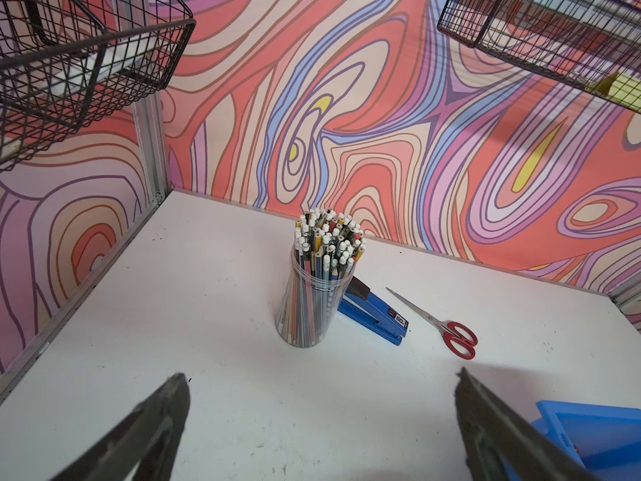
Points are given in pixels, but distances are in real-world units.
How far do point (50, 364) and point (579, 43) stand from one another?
2.731 feet

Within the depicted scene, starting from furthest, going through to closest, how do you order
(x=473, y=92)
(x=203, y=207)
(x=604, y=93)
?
(x=203, y=207), (x=473, y=92), (x=604, y=93)

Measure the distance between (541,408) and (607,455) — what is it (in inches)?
5.77

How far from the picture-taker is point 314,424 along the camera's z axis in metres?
0.341

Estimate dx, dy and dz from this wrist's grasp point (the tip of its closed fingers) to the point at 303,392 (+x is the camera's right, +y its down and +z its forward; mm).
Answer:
(-22, 142, 268)

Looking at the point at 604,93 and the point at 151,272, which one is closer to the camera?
the point at 604,93

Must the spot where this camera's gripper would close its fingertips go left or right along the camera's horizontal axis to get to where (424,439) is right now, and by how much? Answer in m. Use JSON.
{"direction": "right", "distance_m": 0.139}

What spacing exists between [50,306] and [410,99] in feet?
2.084

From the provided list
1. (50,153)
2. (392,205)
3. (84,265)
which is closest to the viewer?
(50,153)

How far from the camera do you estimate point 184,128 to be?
0.522 meters

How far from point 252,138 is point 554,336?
0.729 m

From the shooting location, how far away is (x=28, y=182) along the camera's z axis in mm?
305

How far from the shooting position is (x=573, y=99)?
1.547 ft

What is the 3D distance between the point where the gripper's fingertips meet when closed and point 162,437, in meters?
0.051

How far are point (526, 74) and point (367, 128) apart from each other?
271 mm

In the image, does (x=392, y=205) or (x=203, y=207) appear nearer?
(x=203, y=207)

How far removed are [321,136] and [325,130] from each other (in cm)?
1.4

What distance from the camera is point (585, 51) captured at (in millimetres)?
412

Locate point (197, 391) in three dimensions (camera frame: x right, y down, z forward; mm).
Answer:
(-152, 174, 333)

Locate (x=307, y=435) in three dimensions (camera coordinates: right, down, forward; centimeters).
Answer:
(-1.5, 22.2, 33.1)

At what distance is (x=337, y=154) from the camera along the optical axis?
54.7 centimetres

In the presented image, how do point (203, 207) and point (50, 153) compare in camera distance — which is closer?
point (50, 153)

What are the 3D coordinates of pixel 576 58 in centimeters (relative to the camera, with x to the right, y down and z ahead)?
(40.7, -27.1, 42.6)

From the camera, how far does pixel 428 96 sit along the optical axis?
0.478 meters

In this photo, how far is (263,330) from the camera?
40.9cm

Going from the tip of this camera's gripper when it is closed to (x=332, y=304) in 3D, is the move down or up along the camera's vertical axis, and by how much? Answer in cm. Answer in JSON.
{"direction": "down", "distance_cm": 2.9}

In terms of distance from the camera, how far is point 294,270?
1.067 ft
